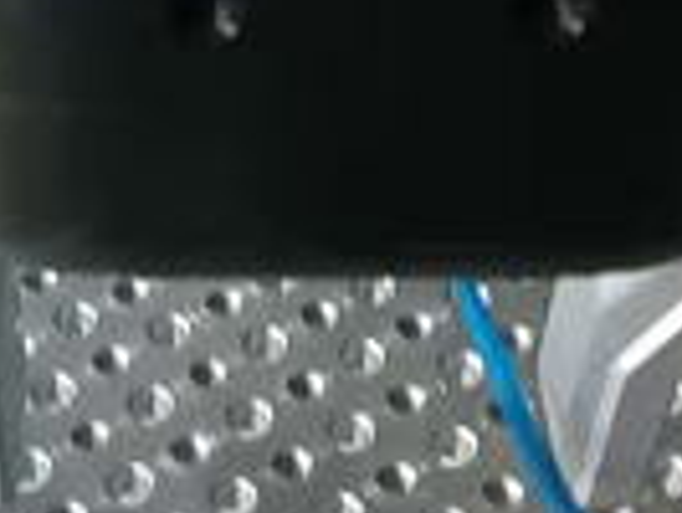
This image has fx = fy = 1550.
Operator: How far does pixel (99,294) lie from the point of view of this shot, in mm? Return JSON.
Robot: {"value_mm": 325}
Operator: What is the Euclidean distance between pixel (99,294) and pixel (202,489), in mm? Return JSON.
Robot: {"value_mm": 55}
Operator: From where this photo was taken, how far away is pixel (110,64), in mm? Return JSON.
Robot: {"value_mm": 82}
